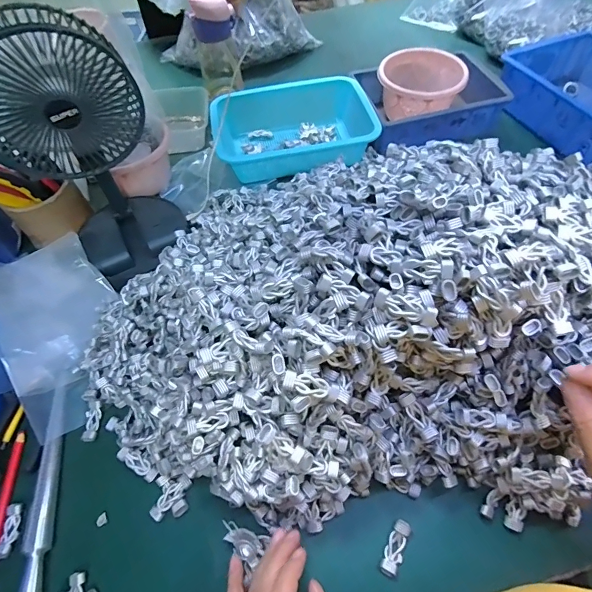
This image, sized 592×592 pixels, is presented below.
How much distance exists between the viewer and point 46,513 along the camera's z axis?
1.204 ft

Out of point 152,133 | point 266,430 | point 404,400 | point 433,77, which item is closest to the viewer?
point 266,430

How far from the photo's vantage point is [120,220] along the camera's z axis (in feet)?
1.881

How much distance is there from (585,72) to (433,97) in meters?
0.361

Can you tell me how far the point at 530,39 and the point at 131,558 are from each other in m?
1.055

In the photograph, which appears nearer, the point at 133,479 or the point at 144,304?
the point at 133,479

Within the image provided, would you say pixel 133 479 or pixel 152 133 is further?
pixel 152 133

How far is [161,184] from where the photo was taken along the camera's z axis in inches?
24.22

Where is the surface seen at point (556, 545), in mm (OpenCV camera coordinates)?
(238, 227, 339)

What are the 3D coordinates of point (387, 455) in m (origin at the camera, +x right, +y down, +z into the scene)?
(0.084, 0.146, 0.340)

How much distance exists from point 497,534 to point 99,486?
39.4cm

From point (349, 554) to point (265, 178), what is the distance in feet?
1.722

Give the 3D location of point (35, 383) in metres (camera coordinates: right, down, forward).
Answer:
(-0.299, 0.101, 0.427)

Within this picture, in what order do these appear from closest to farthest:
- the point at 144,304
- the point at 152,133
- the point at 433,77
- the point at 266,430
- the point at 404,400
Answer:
the point at 266,430 < the point at 404,400 < the point at 144,304 < the point at 152,133 < the point at 433,77

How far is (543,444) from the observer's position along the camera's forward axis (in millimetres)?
350

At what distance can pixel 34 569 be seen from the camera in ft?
1.110

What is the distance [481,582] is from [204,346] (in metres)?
0.328

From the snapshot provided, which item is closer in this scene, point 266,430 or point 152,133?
point 266,430

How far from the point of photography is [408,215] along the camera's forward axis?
1.108 ft

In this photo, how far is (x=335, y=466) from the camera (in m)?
0.312

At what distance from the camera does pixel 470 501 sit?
1.190ft

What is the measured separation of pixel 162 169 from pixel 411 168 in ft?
1.334

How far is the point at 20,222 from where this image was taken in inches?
20.25
